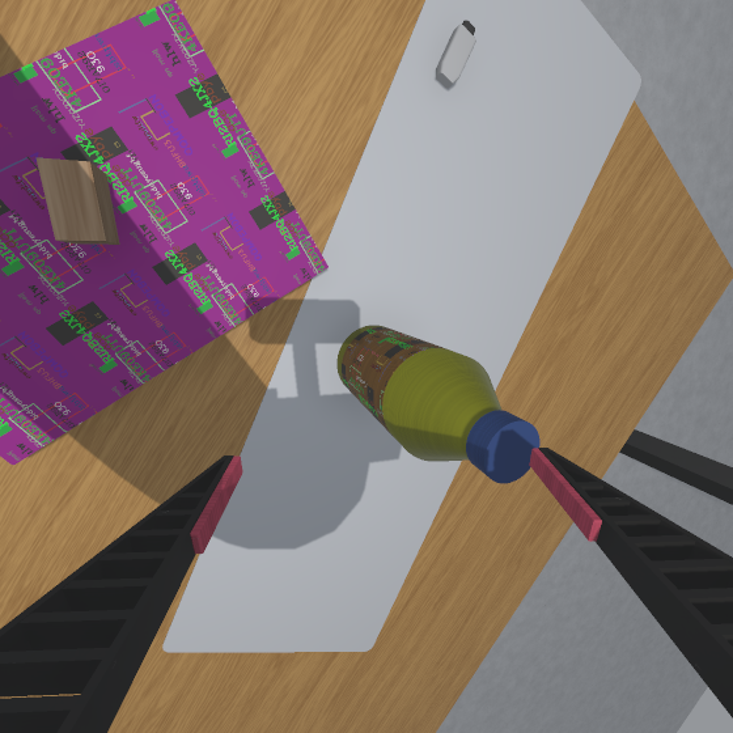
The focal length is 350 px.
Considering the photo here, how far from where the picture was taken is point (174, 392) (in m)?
0.26

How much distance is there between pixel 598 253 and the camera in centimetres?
37.0

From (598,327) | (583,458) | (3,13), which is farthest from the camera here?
(583,458)

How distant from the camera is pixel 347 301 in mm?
289

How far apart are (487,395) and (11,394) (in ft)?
0.93

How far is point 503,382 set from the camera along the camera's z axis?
1.211 ft

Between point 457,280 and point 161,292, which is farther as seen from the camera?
point 457,280

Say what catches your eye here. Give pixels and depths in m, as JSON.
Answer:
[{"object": "block", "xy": [79, 202], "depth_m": 0.184}, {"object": "plug", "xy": [456, 54], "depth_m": 0.258}, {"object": "book", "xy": [169, 221], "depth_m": 0.221}, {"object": "bottle", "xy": [435, 402], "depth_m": 0.174}]

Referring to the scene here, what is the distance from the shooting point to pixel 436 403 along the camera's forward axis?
0.568 ft

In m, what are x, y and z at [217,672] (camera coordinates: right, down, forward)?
(-0.145, 0.298, 0.336)

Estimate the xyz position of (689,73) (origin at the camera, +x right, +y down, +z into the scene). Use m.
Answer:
(1.175, -1.066, 1.257)

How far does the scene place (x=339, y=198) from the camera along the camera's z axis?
0.27 metres

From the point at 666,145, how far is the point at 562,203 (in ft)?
4.95

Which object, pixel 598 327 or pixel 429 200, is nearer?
pixel 429 200

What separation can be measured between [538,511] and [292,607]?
31.4 cm

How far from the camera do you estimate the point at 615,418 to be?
0.45 meters

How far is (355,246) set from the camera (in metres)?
0.28

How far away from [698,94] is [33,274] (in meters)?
2.05
